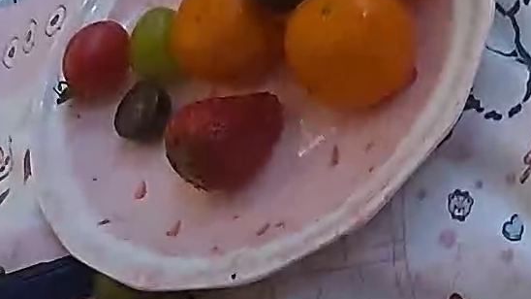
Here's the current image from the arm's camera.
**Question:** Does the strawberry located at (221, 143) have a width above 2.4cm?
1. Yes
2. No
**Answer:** 1.

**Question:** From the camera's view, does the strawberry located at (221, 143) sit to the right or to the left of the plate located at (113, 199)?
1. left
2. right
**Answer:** 2.

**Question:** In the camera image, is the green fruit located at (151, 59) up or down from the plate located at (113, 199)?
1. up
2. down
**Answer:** 1.

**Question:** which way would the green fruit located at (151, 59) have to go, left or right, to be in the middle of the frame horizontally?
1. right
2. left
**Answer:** 1.

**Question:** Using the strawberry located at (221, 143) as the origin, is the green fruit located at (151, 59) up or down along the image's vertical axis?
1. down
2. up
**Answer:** 2.

